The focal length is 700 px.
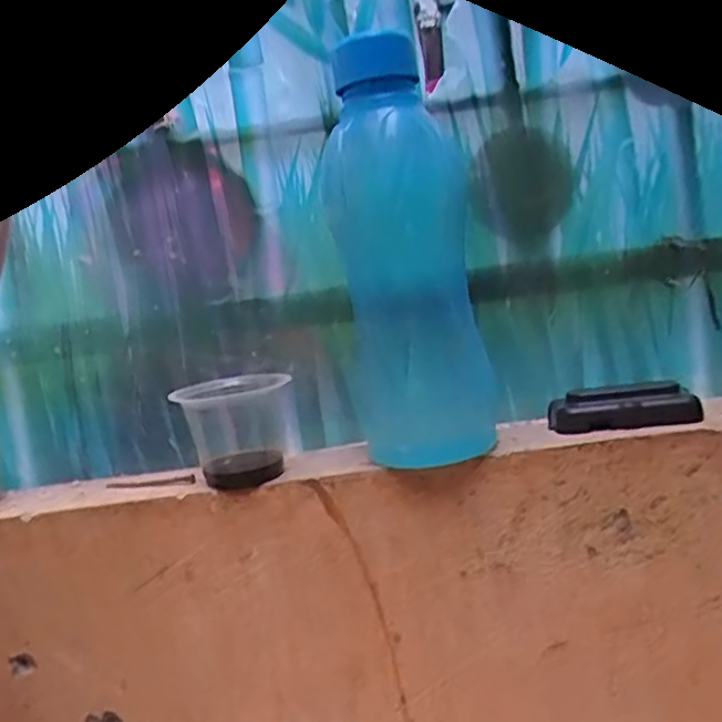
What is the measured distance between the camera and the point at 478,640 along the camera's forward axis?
1.721 ft

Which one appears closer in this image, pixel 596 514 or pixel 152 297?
pixel 596 514

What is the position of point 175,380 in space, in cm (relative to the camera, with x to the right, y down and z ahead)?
(-14.7, 1.5, 55.8)

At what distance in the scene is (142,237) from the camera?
22.06 inches

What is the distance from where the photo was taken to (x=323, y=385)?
1.861 ft

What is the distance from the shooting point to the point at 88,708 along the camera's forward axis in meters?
0.530

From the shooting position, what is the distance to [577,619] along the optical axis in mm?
519

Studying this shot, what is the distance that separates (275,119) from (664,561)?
0.442m

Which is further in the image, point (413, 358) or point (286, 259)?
point (286, 259)

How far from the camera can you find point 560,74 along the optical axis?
1.780 ft

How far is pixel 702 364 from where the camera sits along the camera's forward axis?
22.03 inches

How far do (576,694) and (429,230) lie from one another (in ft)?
1.202

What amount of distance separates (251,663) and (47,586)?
0.162 metres

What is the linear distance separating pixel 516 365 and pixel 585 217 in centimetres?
13.0

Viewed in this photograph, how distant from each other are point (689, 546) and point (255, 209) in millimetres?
412

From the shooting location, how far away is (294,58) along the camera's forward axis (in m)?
0.533

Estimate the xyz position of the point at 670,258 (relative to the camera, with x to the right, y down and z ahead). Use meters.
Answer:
(0.236, -0.078, 0.535)

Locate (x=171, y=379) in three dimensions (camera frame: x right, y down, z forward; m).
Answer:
(-0.151, 0.015, 0.557)

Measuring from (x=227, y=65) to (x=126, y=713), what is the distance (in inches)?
19.68

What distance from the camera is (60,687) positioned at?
0.528 m
